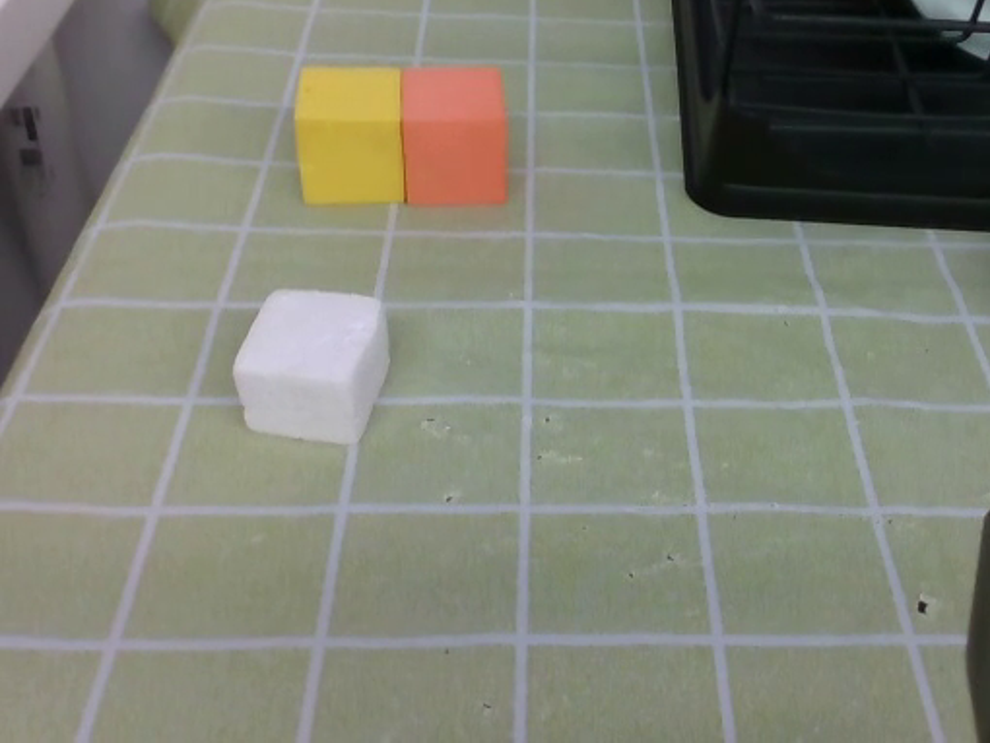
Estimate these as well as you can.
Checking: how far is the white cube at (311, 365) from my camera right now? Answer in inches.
13.0 in, roughly.

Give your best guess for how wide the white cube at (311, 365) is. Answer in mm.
It's about 43 mm across.

